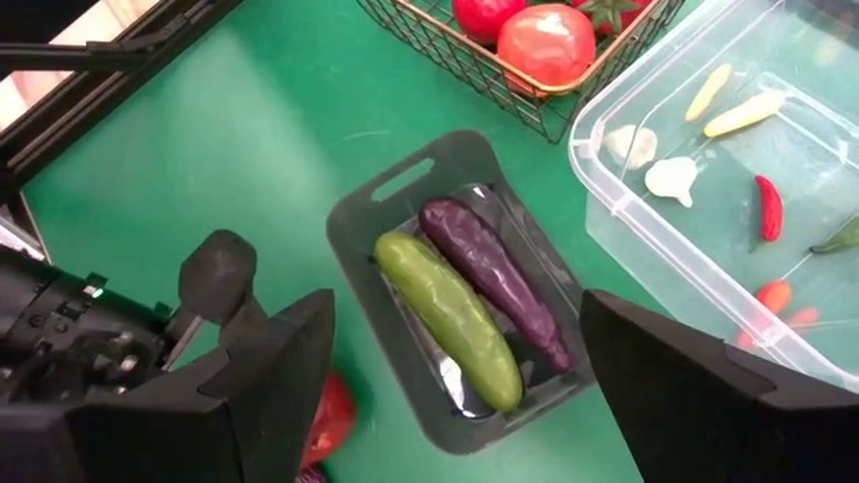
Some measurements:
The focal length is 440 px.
Input: Please report the offset of the green cucumber from the fingertips as a signed x, y, z triple in inches along the camera axes x forward, y right, z up.
Output: 8.5, 0.0, -1.5
Input: Locate the purple eggplant relative to the gripper fingertips. Express the answer as x, y, z in inches on the camera axes x forward, y right, z up.
Output: 8.8, 1.5, -0.4
